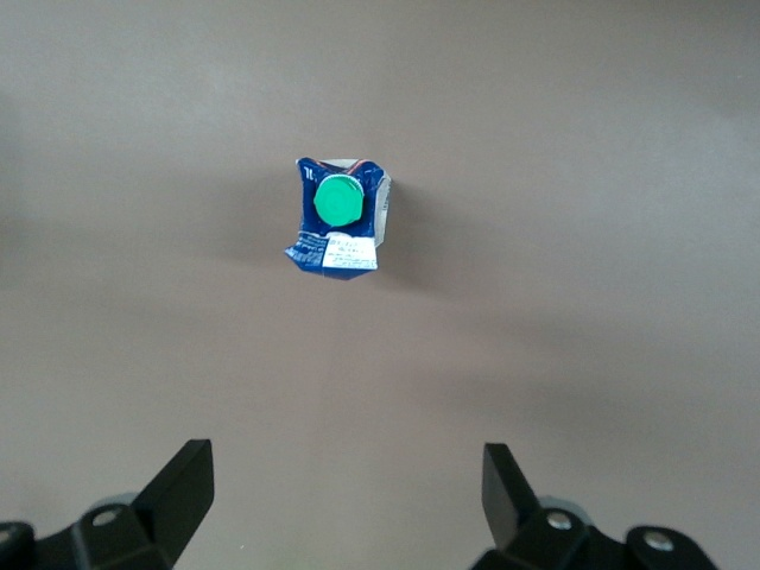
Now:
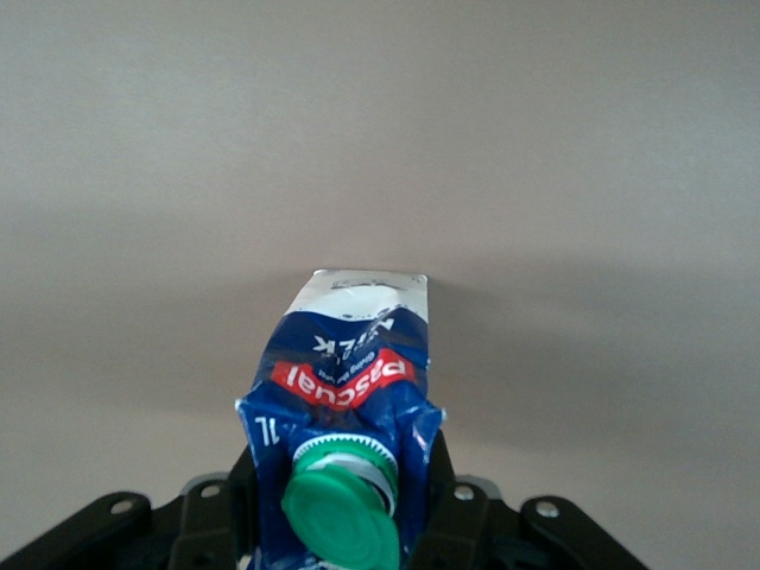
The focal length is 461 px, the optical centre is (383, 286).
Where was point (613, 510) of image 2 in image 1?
[491, 343]
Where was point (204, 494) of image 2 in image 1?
on the gripper
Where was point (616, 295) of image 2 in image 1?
[496, 195]
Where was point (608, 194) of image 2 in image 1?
[492, 129]
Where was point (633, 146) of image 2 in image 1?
[508, 100]
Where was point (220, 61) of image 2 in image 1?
[259, 25]
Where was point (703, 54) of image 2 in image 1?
[549, 48]
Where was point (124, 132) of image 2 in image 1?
[193, 64]
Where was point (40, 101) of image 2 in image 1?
[142, 40]
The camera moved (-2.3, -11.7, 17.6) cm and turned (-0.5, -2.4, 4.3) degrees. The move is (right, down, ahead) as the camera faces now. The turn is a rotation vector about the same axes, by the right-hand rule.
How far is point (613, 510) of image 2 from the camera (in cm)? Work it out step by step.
In image 1: (491, 343)
Lens distortion: small
With the camera's turn undone = (491, 343) rotated by (0.5, 2.4, -4.3) degrees = (515, 330)
Parallax in y = 330 - 510 = -180 px
Pixels from centre = 330 - 286 = 44 px
Depth = (focal length · move down - pixels from centre · move ahead) / parallax = (461 · (-11.7) - 44 · 17.6) / (-180) = (-5393.7 - 774.4) / (-180) = -6168.1 / (-180) = 34.3 cm
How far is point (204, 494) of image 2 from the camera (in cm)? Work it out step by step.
In image 1: it moves with the camera, so can't triangulate
Estimated depth ≈ 11.5 cm
